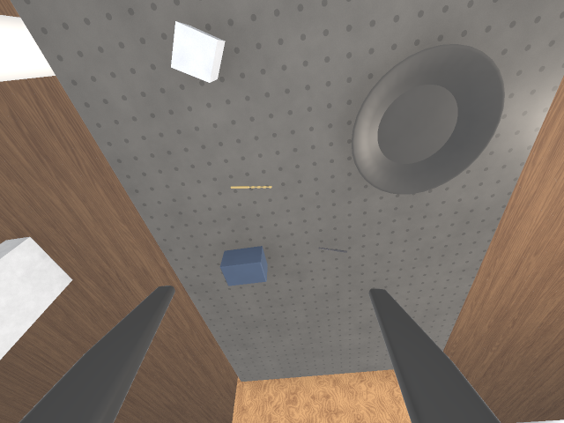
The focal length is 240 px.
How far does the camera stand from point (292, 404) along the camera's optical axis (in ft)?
2.043

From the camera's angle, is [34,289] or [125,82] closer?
[125,82]

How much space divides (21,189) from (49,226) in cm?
22.5

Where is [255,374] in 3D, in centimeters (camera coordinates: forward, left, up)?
(65.8, 7.4, -45.0)

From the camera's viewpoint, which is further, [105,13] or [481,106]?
[481,106]

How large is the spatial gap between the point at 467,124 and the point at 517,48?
79 millimetres

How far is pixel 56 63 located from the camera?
0.248 metres

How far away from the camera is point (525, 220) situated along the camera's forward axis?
1.305 meters

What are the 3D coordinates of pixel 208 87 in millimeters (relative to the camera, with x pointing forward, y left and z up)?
(262, 81, 137)

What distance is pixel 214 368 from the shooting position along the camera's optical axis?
225.7 cm

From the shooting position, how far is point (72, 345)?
6.533 feet

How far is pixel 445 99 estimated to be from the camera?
0.875 feet

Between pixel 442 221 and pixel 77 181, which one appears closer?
pixel 442 221

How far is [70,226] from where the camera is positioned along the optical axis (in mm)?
1296

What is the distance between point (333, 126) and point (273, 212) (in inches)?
5.76

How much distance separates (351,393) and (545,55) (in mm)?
746

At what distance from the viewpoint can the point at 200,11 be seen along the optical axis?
22.5cm
